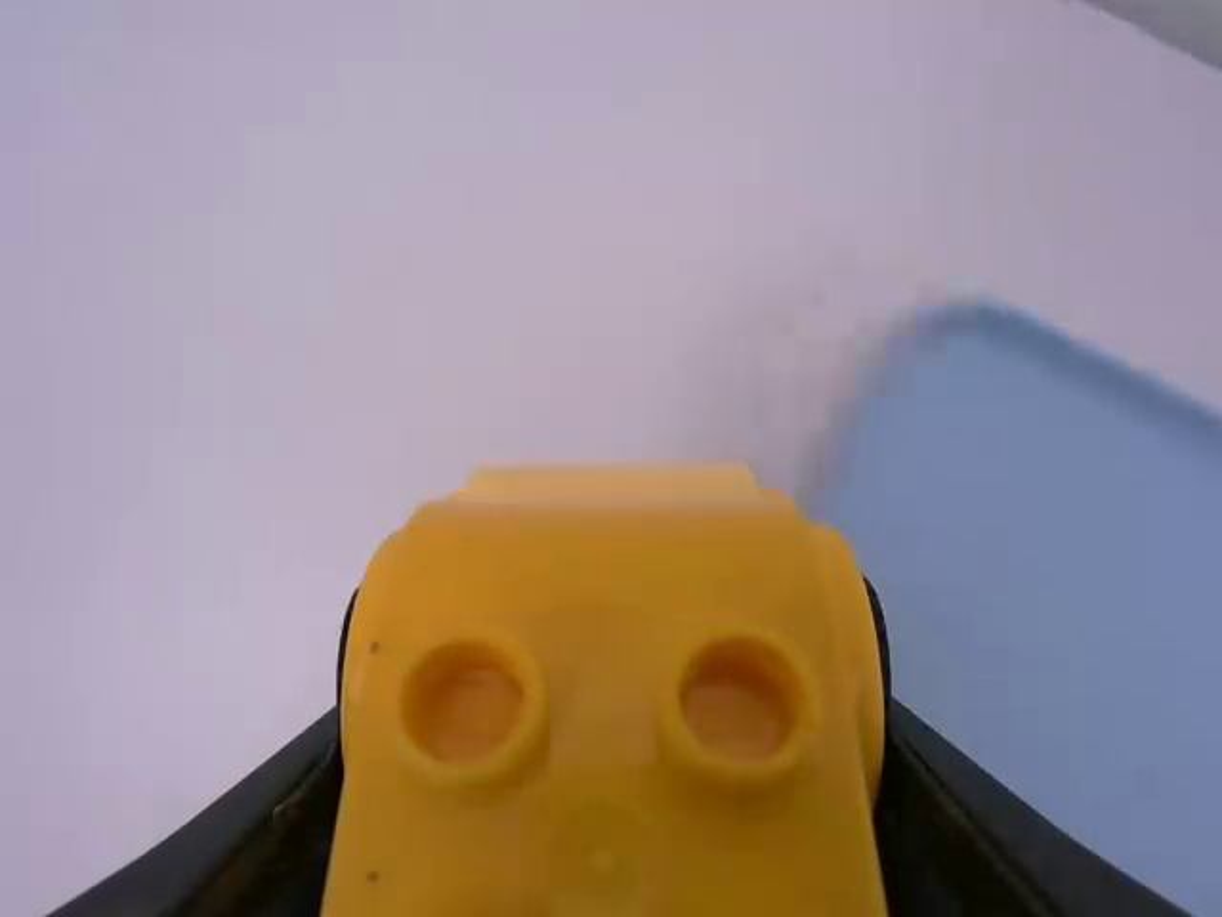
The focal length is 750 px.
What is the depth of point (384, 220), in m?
0.209
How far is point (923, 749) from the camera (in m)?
0.077
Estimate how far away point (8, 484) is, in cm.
17.9
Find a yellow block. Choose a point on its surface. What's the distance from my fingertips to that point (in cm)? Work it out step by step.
Where the fingertips would meet: at (618, 742), depth ~ 9.5 cm
Yellow block: at (613, 707), depth ~ 6.7 cm
Forward = object depth - fingertip depth = 6.7 - 9.5 = -2.8 cm
Right of the fingertips ~ -0.1 cm
Down from the fingertips ~ -1.3 cm
Straight-line distance = sqrt(forward**2 + right**2 + down**2) = sqrt((-2.8)**2 + (-0.1)**2 + (-1.3)**2) = 3.1 cm
